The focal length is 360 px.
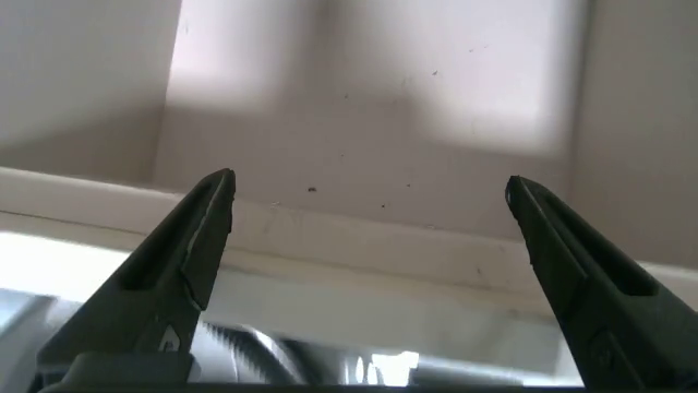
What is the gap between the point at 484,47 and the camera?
27.5 centimetres

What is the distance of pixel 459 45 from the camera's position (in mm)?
276

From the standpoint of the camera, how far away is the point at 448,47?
27.4 centimetres
